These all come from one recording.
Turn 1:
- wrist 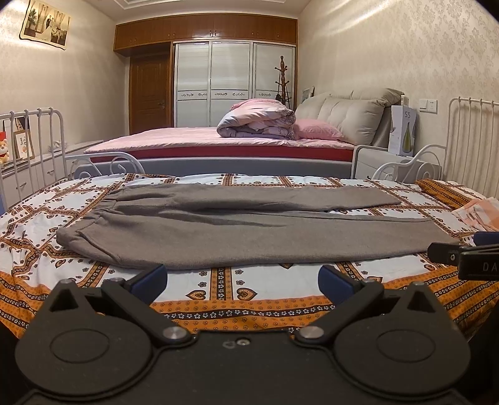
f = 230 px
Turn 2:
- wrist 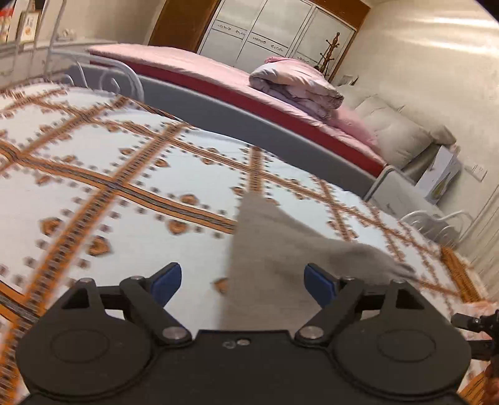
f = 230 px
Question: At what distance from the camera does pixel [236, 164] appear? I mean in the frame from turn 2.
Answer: Pixel [236, 164] has a depth from the camera of 0.47 metres.

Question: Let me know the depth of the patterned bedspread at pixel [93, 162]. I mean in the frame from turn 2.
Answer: The depth of the patterned bedspread at pixel [93, 162] is 0.29 metres.

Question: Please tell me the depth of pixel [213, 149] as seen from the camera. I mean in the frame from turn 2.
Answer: Pixel [213, 149] lies at roughly 0.49 metres from the camera.

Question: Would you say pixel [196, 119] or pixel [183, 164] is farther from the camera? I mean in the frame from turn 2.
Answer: When pixel [196, 119] and pixel [183, 164] are compared by camera distance, the farther is pixel [196, 119].

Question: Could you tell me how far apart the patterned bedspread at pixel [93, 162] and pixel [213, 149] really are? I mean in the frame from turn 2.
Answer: The distance separating the patterned bedspread at pixel [93, 162] and pixel [213, 149] is roughly 0.26 metres.

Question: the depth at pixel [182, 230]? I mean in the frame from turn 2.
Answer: The depth of pixel [182, 230] is 0.27 metres.

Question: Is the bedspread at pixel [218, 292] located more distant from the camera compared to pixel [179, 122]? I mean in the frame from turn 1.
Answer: no

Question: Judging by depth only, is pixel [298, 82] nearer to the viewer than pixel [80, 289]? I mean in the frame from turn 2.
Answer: no

